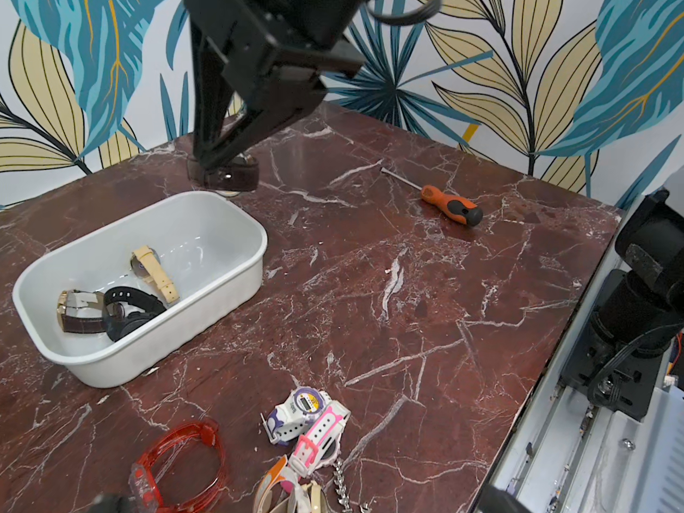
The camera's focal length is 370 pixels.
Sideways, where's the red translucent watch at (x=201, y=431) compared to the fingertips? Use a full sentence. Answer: Measured sideways from the fingers, the position of the red translucent watch at (x=201, y=431) is 91 mm left.
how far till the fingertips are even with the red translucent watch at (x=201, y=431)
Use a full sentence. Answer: Along the tool axis, the red translucent watch at (x=201, y=431) sits beyond the tool tip by 180 mm.
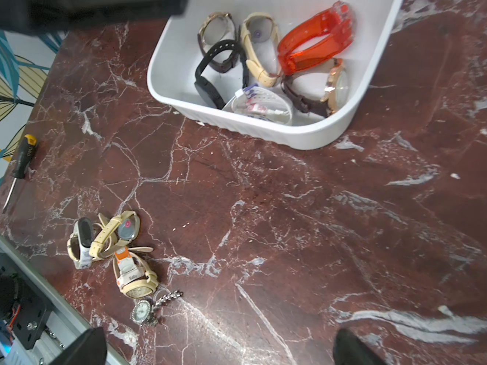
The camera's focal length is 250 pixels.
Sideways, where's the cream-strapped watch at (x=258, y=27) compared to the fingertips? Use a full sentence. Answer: Measured sideways from the fingers, the position of the cream-strapped watch at (x=258, y=27) is 51 mm right.
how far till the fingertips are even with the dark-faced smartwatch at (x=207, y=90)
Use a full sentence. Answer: Along the tool axis, the dark-faced smartwatch at (x=207, y=90) sits beyond the tool tip by 246 mm.
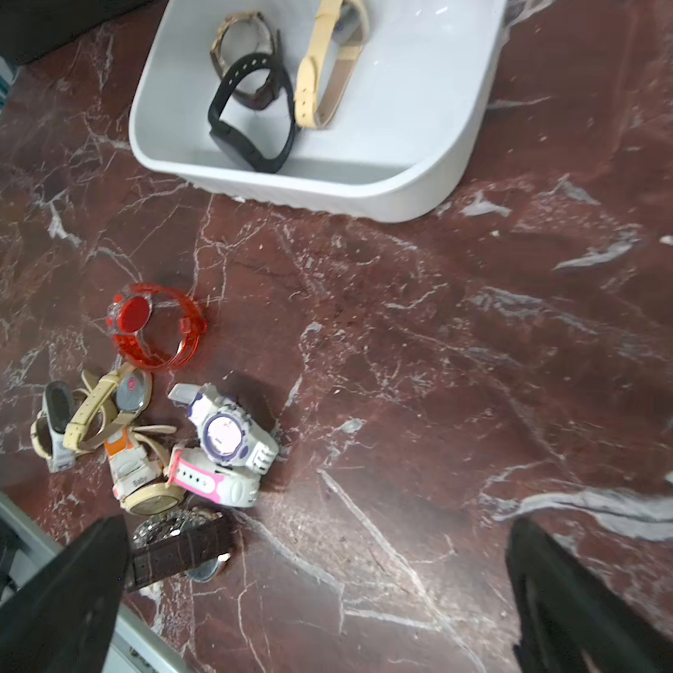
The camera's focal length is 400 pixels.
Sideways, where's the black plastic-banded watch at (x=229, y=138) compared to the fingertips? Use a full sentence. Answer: Measured sideways from the fingers, the position of the black plastic-banded watch at (x=229, y=138) is 56 mm left.
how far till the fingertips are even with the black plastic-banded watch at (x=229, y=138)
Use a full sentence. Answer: Along the tool axis, the black plastic-banded watch at (x=229, y=138) sits beyond the tool tip by 231 mm.
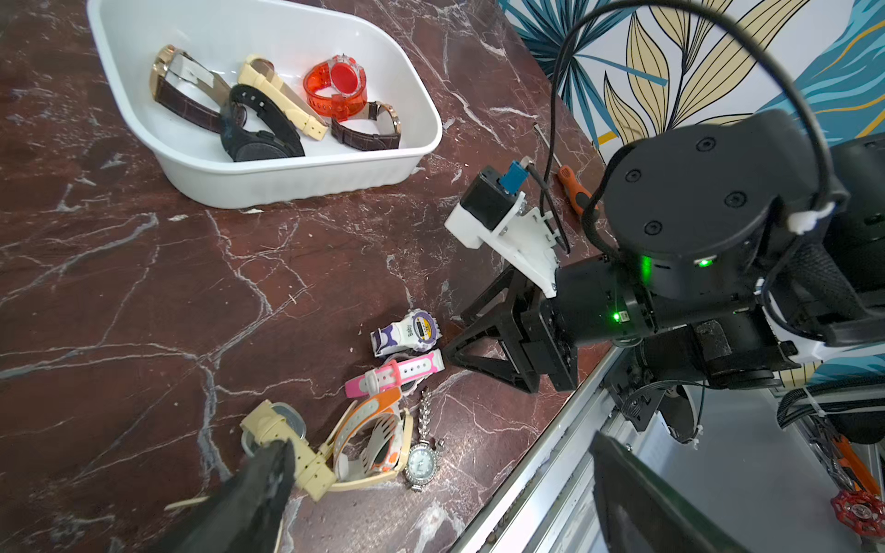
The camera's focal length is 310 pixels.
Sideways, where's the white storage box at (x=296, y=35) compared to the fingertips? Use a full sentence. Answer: Measured sideways from the fingers, the position of the white storage box at (x=296, y=35) is 142 mm left.
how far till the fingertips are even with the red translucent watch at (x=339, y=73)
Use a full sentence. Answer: Along the tool axis, the red translucent watch at (x=339, y=73) sits beyond the tool tip by 325 mm.
